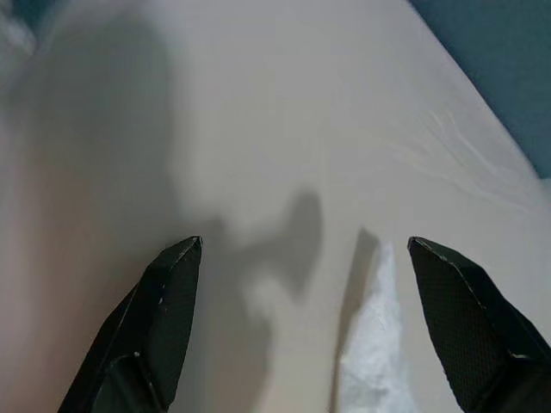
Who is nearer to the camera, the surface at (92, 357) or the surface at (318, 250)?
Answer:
The surface at (92, 357)
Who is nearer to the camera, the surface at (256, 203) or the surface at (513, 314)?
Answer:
The surface at (513, 314)
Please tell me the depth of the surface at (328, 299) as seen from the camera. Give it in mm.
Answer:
146 mm
